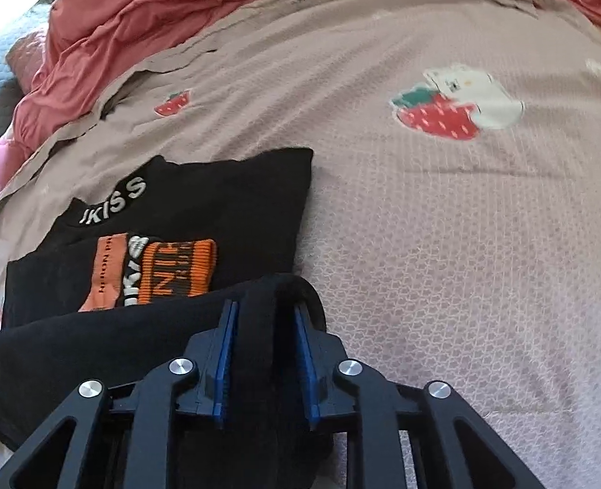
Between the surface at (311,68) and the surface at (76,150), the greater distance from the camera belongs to the surface at (76,150).
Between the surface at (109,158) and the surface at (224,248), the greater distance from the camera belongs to the surface at (109,158).
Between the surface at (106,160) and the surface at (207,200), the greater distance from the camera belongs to the surface at (106,160).
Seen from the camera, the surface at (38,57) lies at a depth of 60.0 centimeters.
